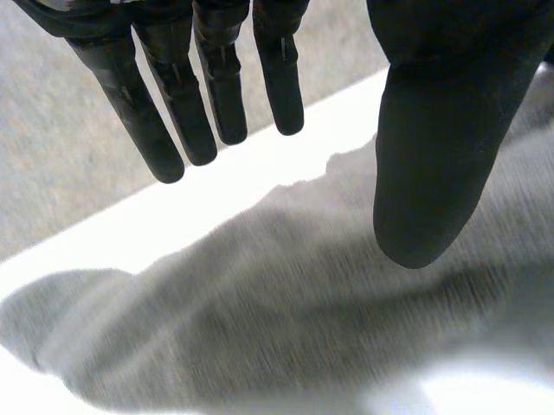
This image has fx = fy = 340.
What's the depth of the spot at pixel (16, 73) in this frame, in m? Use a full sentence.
The distance between the lens and the spot at pixel (16, 73) is 0.564 m.

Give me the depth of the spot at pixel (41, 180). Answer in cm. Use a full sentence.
The spot at pixel (41, 180) lies at roughly 61.7 cm from the camera.

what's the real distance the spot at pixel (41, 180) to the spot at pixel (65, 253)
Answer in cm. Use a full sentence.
The distance of the spot at pixel (41, 180) from the spot at pixel (65, 253) is about 15.9 cm.

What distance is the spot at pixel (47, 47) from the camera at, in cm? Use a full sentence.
Seen from the camera, the spot at pixel (47, 47) lies at a depth of 57.3 cm.

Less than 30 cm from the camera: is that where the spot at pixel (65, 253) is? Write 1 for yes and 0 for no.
0

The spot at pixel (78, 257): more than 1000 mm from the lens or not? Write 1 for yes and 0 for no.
0

